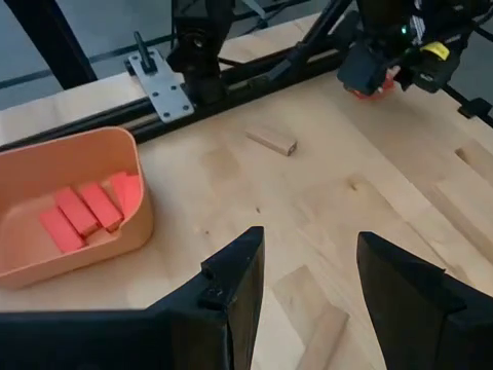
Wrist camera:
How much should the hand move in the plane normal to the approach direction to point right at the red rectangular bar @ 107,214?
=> left 0.232 m, then down 0.111 m
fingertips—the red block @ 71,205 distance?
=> about 0.410 m
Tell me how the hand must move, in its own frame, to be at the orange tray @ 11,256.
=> left 0.334 m, then down 0.149 m, then forward 0.235 m
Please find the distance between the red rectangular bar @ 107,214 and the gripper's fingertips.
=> about 0.373 m
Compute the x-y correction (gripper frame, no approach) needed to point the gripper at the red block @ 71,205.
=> left 0.281 m, then down 0.103 m
